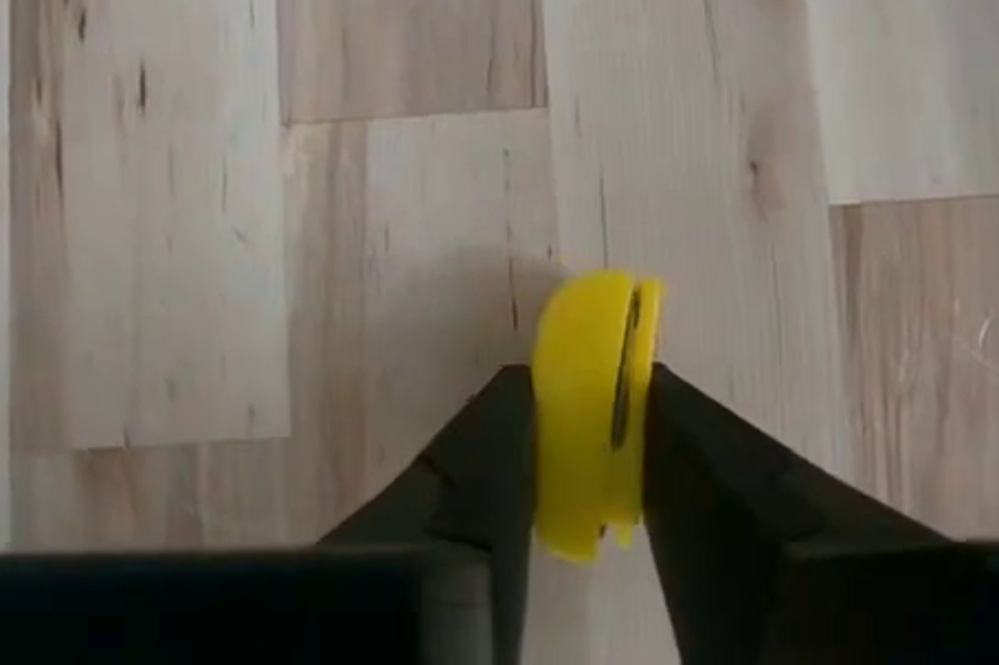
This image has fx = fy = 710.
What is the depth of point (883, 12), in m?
0.119
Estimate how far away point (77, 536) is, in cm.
11.0
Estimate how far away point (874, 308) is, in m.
0.115
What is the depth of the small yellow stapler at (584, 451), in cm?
9.7
